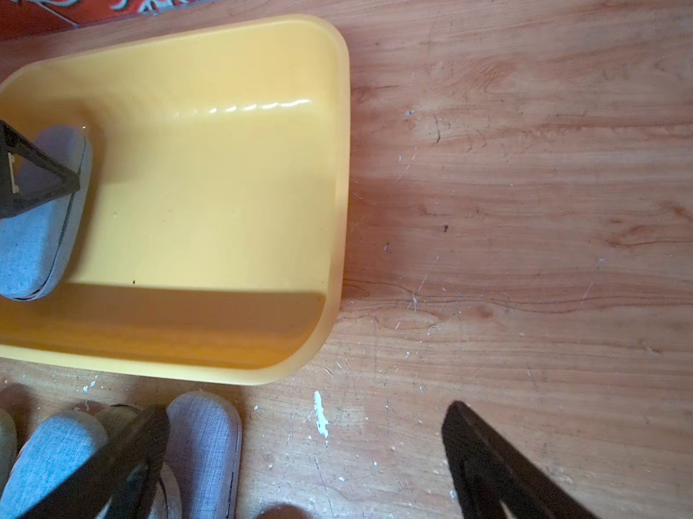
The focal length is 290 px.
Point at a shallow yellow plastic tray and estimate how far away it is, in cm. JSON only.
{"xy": [198, 290], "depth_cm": 26.0}
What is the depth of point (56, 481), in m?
0.176
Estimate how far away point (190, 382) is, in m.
0.243
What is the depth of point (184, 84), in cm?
28.1
